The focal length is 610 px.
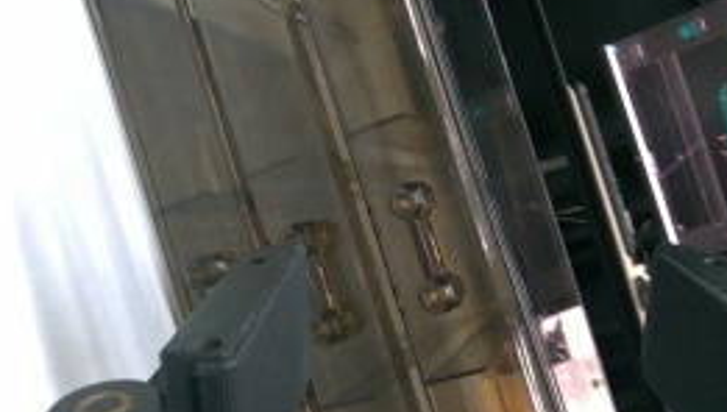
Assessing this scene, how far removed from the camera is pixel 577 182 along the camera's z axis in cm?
124.8

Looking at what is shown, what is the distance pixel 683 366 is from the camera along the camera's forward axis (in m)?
0.085

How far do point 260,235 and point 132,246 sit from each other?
3.9cm

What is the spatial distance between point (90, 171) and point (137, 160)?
0.018m

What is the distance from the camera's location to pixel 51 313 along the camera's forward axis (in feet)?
0.513

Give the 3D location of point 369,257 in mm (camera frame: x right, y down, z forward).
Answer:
(2, 14, 167)

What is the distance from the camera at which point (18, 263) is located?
0.153 m

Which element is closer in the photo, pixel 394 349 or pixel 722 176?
pixel 394 349

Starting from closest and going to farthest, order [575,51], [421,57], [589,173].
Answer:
[421,57] < [589,173] < [575,51]

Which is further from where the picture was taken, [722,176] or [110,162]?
[722,176]

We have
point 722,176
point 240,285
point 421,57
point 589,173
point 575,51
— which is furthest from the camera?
point 575,51

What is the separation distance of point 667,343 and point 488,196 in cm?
7.2

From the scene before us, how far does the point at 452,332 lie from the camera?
0.522 ft

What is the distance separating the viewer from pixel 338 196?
171 millimetres

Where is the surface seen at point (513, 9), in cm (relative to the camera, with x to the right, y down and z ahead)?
(48.0, -62.0, 191.7)

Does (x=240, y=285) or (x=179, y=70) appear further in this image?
(x=179, y=70)

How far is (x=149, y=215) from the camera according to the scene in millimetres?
196

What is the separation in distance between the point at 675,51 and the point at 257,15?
1.693 meters

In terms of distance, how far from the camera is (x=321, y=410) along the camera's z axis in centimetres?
17.5

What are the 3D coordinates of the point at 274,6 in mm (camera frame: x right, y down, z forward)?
(-24, -56, 178)

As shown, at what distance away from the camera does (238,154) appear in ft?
0.603

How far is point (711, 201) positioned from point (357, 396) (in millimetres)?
1619
